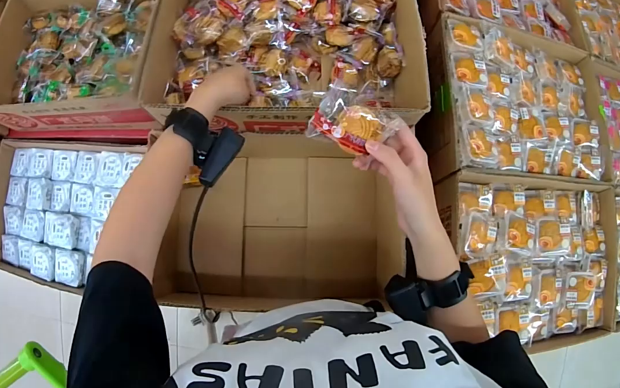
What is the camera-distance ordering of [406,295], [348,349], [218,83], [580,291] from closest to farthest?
[348,349] < [406,295] < [218,83] < [580,291]

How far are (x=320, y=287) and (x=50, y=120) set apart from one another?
0.584 metres

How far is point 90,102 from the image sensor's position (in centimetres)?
44.4

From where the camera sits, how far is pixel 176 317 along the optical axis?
125.4cm

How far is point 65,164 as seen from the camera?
22.80 inches

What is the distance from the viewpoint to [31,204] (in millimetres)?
555

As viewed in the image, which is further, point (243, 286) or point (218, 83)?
point (243, 286)

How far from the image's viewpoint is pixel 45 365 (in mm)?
335

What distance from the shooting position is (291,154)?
25.72 inches

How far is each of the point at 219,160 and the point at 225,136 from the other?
0.030 m

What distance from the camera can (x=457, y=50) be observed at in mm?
544

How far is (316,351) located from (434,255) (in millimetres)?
168

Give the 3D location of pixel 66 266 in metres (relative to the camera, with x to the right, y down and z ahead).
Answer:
(-0.444, 0.135, 0.532)

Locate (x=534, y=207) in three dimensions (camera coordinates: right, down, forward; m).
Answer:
(0.400, 0.025, 0.543)

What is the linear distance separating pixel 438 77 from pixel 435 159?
14.8cm

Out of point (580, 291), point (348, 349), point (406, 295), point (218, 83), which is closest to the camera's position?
point (348, 349)

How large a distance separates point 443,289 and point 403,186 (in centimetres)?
12.5

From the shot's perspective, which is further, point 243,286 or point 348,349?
point 243,286

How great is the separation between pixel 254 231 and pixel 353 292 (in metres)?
0.220

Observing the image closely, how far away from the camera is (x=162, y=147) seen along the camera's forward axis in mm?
345

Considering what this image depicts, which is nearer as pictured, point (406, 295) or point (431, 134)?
point (406, 295)

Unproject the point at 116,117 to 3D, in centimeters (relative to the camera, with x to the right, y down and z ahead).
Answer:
(-31.2, -12.4, 50.8)

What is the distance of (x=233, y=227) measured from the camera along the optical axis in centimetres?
64.8
